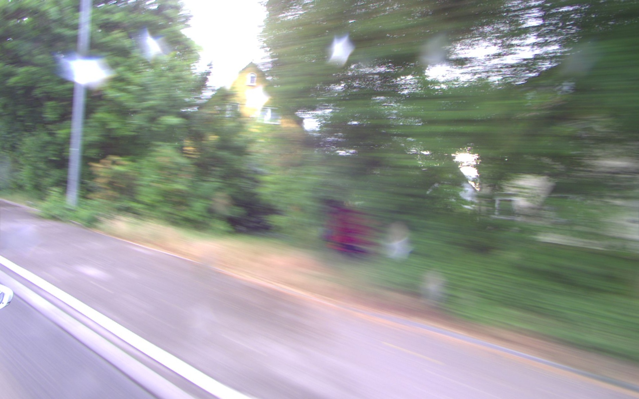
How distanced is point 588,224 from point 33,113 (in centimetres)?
1583

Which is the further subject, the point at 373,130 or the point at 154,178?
the point at 154,178

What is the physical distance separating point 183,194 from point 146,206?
1188 mm

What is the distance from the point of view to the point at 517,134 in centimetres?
359

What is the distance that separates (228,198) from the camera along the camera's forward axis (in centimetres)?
1108

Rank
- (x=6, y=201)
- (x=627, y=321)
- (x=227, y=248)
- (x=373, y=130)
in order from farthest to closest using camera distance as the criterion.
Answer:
(x=6, y=201) → (x=227, y=248) → (x=373, y=130) → (x=627, y=321)

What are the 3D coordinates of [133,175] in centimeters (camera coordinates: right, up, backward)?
(-536, 91, -940)

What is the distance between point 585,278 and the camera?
13.3 feet

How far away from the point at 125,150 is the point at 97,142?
1.20 m

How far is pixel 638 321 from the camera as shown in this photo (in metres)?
3.41

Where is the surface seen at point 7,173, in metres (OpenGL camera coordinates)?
(-11.85, 1.28, -12.44)

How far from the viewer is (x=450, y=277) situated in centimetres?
437

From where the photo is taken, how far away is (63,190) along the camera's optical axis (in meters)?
11.1

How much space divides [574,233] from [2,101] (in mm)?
15189

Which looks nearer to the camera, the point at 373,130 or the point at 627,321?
the point at 627,321

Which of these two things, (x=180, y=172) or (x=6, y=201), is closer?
(x=180, y=172)

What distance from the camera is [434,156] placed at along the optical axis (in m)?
3.97

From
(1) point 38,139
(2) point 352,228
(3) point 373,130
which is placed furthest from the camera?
(1) point 38,139

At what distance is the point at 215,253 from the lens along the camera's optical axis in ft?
21.7

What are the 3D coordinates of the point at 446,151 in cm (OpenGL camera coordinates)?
(140, 62, -366)

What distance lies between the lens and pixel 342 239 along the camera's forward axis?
937 cm

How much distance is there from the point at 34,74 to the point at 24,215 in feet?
13.4

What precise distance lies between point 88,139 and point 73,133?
580 mm
